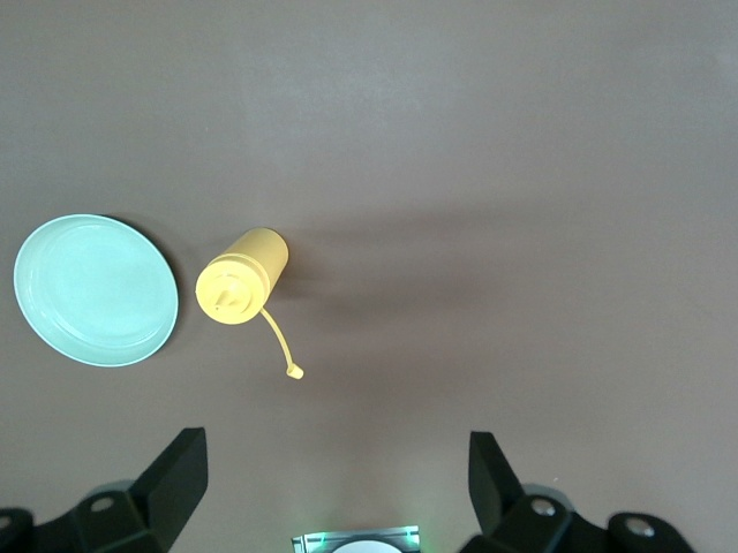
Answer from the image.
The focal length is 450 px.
[INFO] distance from camera to the spot at (619, 410): 633 millimeters
[INFO] the spot at (216, 116) range from camera: 514 millimeters
[INFO] the spot at (227, 468) range from camera: 654 millimeters
